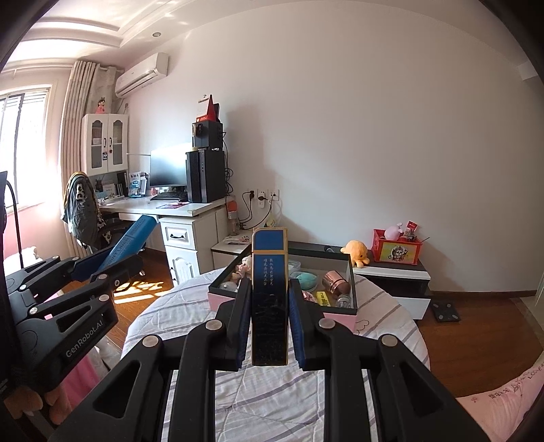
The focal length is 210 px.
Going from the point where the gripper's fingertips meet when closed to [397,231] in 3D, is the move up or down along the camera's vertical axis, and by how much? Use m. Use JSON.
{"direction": "up", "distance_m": 0.046}

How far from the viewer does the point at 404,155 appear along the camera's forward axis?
1.175 meters

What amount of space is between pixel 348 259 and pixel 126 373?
540 mm

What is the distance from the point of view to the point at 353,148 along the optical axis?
50.76 inches

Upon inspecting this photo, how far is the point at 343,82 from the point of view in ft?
3.792

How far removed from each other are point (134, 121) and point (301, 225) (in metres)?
2.211

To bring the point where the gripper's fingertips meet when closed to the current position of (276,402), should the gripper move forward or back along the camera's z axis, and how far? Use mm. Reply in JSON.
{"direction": "forward", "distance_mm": 79}

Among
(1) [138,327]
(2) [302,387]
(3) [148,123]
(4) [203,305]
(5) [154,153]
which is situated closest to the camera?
(2) [302,387]

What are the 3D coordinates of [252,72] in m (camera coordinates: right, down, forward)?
(-0.123, -1.287, 1.319)

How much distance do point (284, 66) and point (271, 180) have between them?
948 mm

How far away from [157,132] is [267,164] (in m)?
1.256

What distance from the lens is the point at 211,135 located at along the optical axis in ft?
4.353

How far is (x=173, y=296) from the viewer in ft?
1.416

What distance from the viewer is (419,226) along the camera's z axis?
1268mm

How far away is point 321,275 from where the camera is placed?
525 mm

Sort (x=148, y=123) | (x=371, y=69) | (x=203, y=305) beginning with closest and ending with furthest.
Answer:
(x=203, y=305), (x=371, y=69), (x=148, y=123)

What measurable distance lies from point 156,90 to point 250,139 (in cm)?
133.4

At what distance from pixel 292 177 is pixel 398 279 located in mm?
1008

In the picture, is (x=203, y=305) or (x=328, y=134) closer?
(x=203, y=305)

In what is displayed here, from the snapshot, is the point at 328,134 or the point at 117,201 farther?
the point at 117,201

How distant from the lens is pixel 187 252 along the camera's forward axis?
1.291m

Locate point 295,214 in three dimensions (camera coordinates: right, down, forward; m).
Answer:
(0.205, -0.141, 1.558)

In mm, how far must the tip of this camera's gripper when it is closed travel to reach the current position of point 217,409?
210

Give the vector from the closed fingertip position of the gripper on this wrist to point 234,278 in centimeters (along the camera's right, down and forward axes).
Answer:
(-7.6, 6.4, 32.6)

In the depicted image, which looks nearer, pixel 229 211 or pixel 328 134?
pixel 328 134

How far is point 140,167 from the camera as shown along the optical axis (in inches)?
77.09

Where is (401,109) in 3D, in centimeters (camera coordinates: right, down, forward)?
(95.5, -87.9, 107.9)
